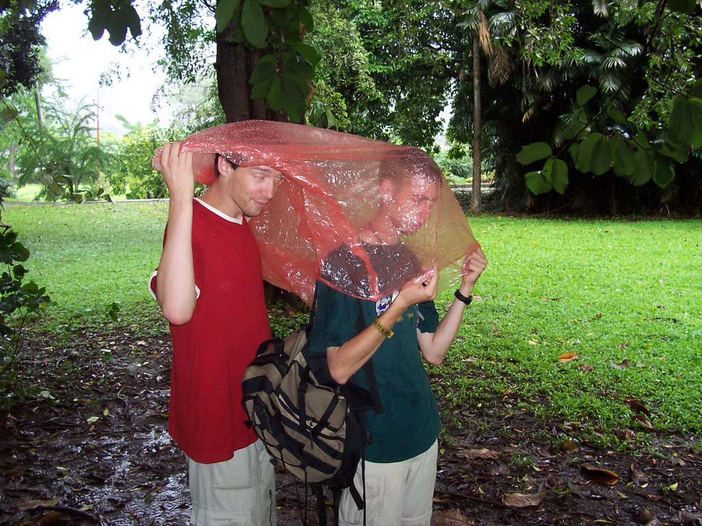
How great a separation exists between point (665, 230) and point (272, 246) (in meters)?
11.1

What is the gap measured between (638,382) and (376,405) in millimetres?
3398

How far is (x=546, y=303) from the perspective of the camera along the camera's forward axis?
21.5 feet

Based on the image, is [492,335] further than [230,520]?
Yes

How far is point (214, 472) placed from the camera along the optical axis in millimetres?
1737

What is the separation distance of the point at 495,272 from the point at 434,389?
4132mm

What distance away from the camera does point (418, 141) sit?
17750 millimetres

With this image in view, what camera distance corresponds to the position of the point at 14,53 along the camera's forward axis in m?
11.9

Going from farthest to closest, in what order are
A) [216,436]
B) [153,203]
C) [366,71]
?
[153,203], [366,71], [216,436]

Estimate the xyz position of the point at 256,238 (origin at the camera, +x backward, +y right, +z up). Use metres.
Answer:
(-2.01, -0.31, 0.08)

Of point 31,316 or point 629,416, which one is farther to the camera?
point 31,316

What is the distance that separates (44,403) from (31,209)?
14.4 m

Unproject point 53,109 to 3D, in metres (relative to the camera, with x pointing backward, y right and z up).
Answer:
(-17.14, -8.28, 4.29)

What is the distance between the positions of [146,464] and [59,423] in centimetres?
80

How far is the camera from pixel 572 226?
12375 millimetres

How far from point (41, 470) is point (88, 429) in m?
0.47

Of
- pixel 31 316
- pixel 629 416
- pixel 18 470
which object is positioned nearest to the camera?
pixel 18 470

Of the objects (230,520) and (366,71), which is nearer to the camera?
(230,520)

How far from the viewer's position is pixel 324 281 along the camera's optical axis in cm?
163

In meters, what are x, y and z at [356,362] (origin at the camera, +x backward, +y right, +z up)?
(-1.51, 0.01, -0.24)

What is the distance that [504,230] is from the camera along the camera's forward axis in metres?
11.9

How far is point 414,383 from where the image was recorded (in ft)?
5.56

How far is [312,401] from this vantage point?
1542 mm
